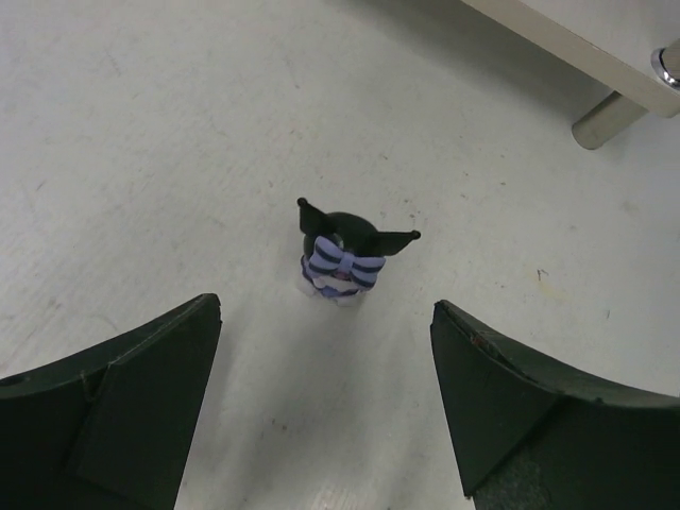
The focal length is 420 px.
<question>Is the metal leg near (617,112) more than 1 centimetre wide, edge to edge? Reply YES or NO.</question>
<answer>YES</answer>
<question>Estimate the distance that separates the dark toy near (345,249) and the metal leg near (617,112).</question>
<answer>About 223 millimetres, straight-line.</answer>
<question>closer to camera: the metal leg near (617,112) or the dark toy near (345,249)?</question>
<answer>Should be the dark toy.</answer>
